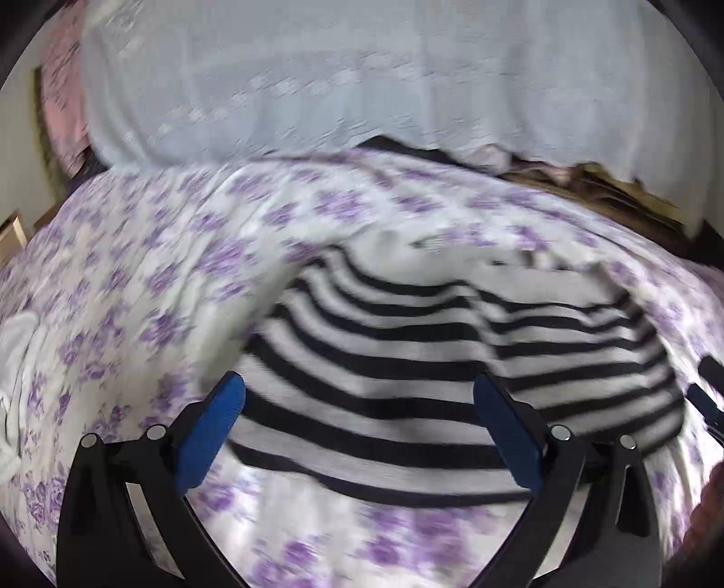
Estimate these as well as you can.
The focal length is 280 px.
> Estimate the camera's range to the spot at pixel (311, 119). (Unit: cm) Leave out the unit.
46.0
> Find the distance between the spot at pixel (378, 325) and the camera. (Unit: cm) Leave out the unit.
20.5
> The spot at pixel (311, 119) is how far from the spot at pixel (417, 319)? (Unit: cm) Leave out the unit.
46.5
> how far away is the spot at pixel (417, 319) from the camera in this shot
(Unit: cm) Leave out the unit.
20.5
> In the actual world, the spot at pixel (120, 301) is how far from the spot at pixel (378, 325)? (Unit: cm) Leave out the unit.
26.1
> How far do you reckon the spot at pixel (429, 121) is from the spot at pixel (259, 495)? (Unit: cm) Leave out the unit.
57.5
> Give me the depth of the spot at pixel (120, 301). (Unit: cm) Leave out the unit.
20.8
